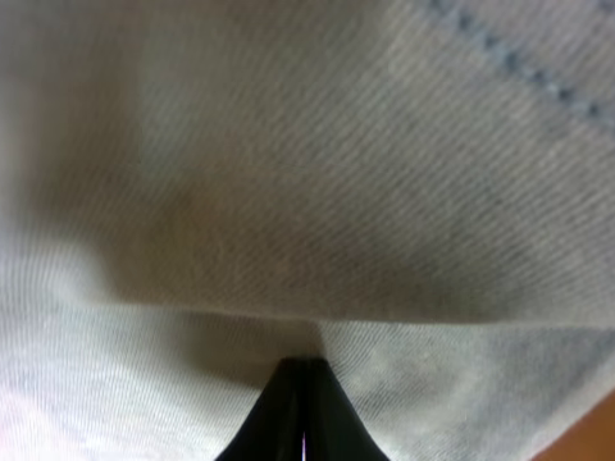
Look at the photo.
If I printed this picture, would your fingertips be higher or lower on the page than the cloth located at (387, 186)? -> In the picture, the fingertips appear lower than the cloth located at (387, 186).
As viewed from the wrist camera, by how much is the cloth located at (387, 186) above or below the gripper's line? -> Offset is 0.049m up.
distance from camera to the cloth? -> Somewhere near 0.069m.
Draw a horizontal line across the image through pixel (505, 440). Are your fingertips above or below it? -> In the image, the fingertips are above pixel (505, 440).
